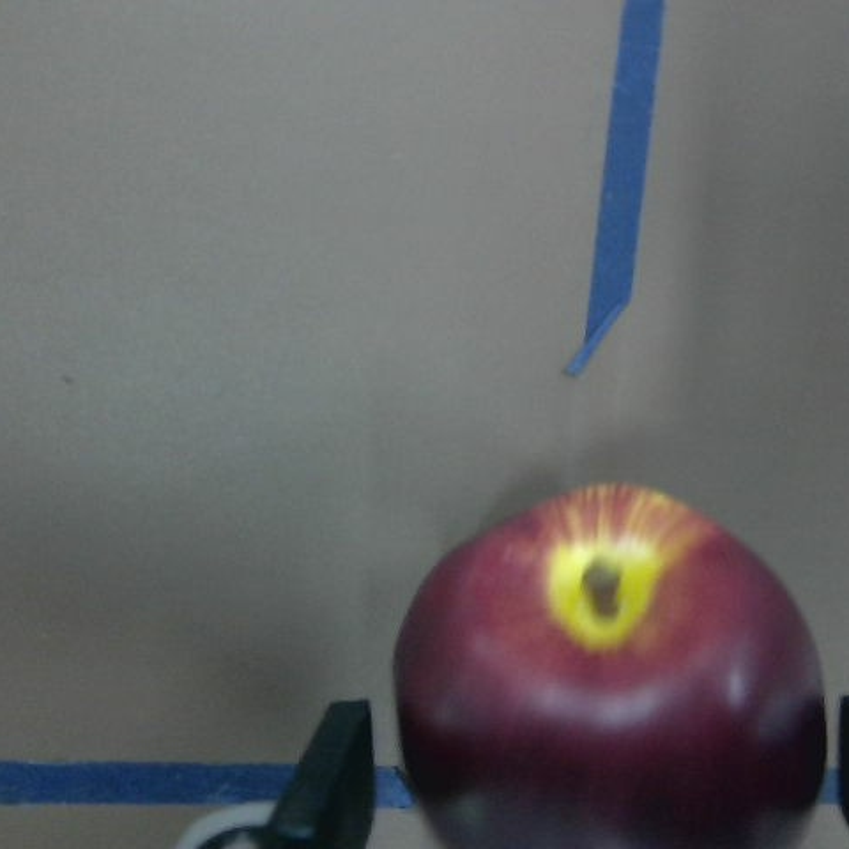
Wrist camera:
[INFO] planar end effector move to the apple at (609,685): 0.0 cm to the right, 1.6 cm up.
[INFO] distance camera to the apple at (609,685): 14.0 cm.
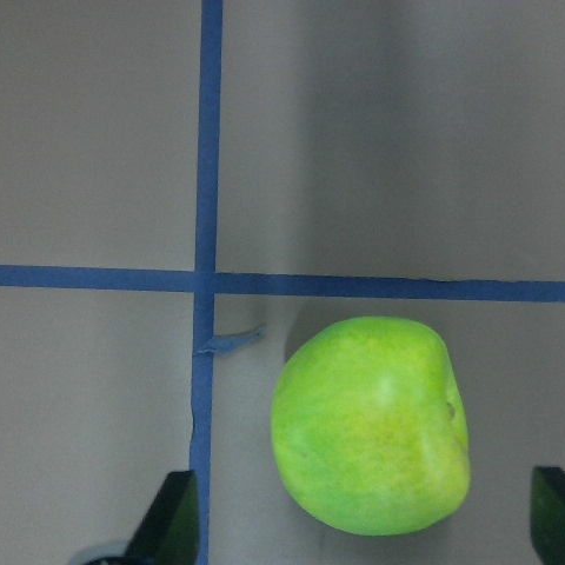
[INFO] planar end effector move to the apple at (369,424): 0.4 cm to the right, 0.8 cm up.
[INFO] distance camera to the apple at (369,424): 18.3 cm.
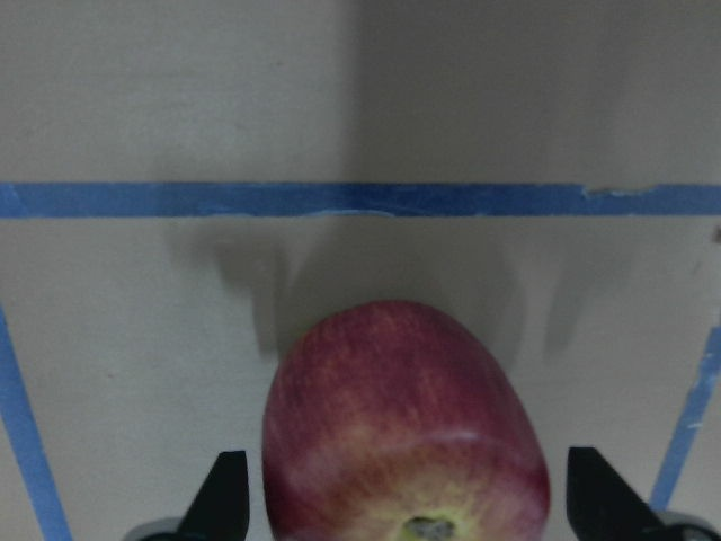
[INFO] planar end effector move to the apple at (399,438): 0.4 cm to the left, 2.7 cm up.
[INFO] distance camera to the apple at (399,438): 11.1 cm.
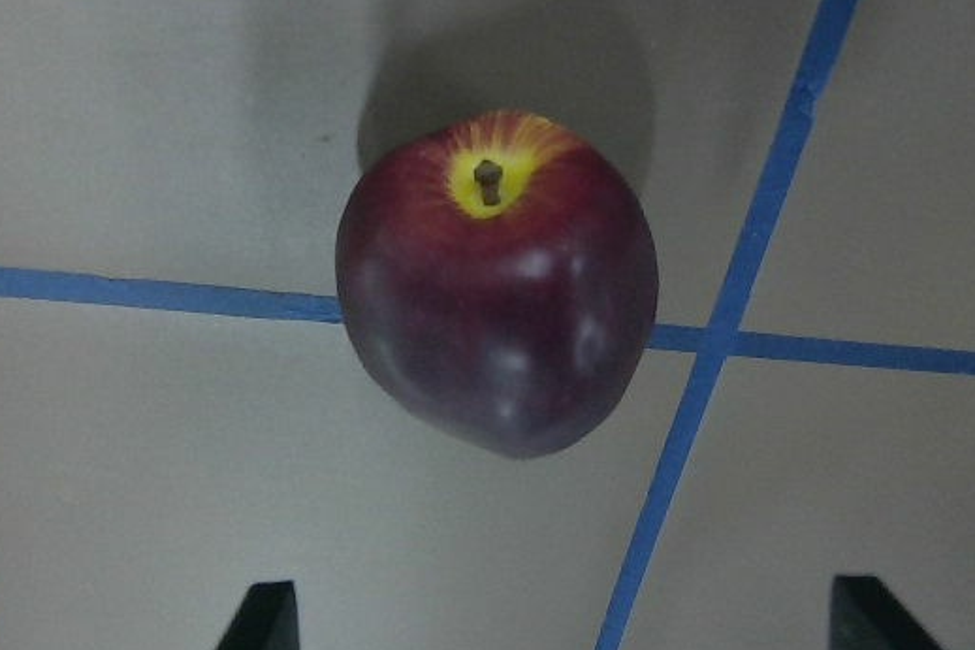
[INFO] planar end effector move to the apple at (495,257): 1.2 cm to the left, 6.0 cm up.
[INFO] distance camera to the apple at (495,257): 18.5 cm.
